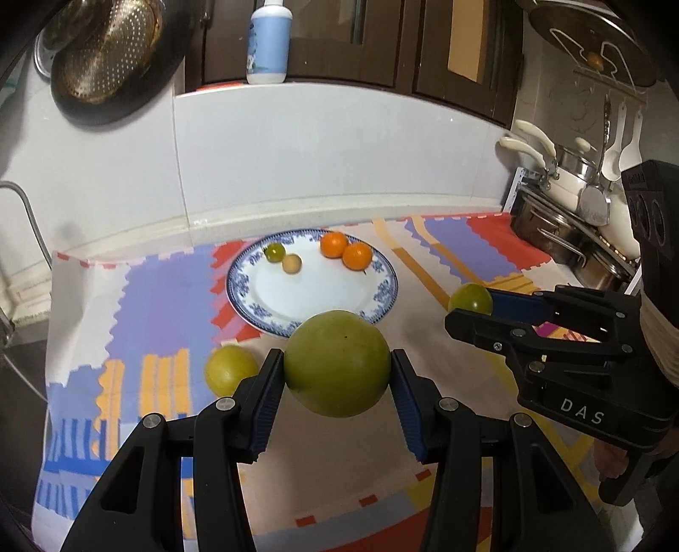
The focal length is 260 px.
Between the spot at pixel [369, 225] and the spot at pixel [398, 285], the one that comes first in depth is the spot at pixel [398, 285].
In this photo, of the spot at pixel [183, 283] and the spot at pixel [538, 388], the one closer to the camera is the spot at pixel [538, 388].
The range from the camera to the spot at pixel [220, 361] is 18.6 centimeters.
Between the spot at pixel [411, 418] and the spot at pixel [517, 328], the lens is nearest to the spot at pixel [411, 418].
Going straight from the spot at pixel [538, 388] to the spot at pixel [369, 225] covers 40.7 centimeters.
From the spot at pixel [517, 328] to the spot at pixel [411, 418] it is 7.2 centimeters.
